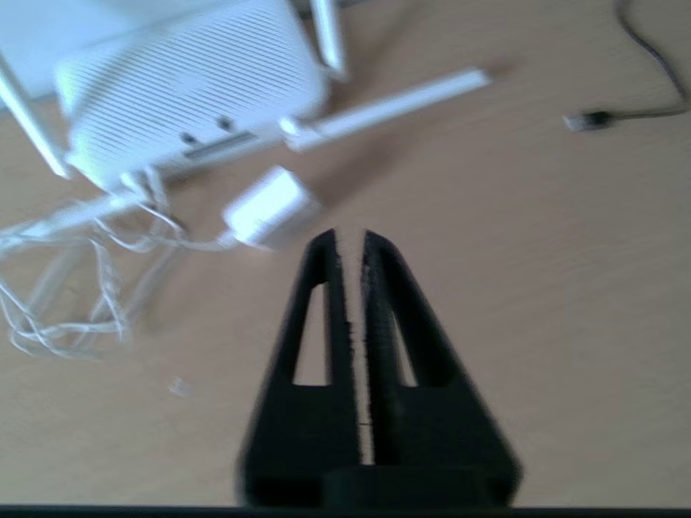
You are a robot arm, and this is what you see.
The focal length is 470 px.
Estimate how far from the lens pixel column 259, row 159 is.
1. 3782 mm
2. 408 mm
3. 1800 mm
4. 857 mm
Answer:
2.
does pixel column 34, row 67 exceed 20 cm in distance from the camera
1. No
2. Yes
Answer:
2.
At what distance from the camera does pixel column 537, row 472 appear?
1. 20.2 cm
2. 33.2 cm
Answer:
2.
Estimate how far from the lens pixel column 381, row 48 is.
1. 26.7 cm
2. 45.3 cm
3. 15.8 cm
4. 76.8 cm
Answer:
2.
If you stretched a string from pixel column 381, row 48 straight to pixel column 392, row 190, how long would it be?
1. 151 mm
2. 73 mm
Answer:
1.
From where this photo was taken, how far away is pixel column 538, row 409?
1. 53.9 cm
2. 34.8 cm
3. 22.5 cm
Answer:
2.
